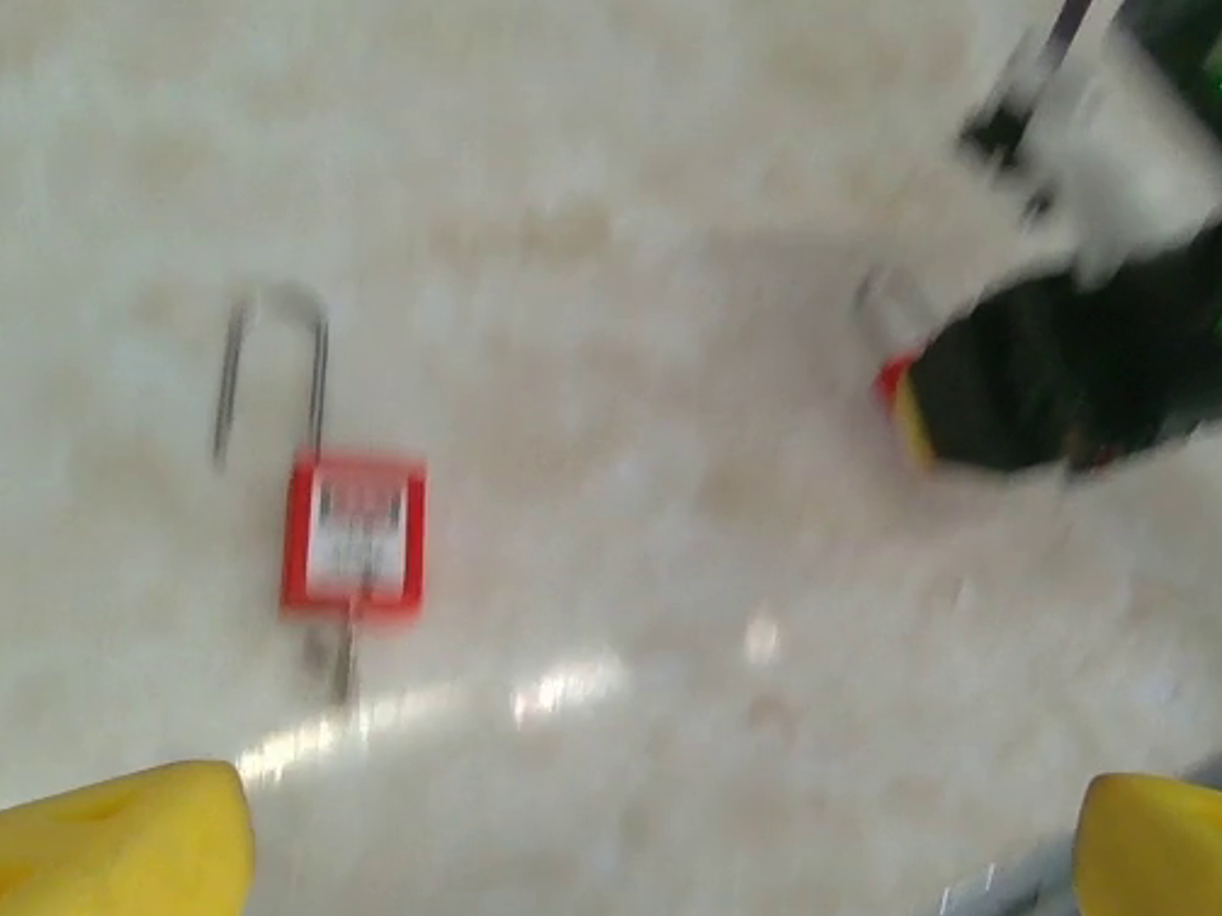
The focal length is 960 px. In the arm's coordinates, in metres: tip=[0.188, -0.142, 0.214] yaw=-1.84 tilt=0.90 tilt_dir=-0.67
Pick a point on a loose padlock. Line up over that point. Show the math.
Loose padlock: at (351, 533)
Spot straight below the gripper: (334, 814)
Offset right in the image ~ -0.008 m
Offset up in the image ~ 0.077 m
Image right, in the arm's axes = (cos(yaw), sin(yaw)) = (cos(-1.84), sin(-1.84)) = (-0.266, -0.964)
Image up, in the arm's axes = (-sin(yaw), cos(yaw)) = (0.964, -0.266)
Move = offset right * image right + offset up * image up = -0.008 * (-0.266, -0.964) + 0.077 * (0.964, -0.266) = (0.076, -0.013) m
Goal = tip + move = (0.188, -0.142) + (0.076, -0.013) = (0.264, -0.155) m
Distance to move = sqrt(0.076**2 + (-0.013)**2) = 0.077 m
Already lined up (within 0.02 m)? 0.077 >= 0.02, so no
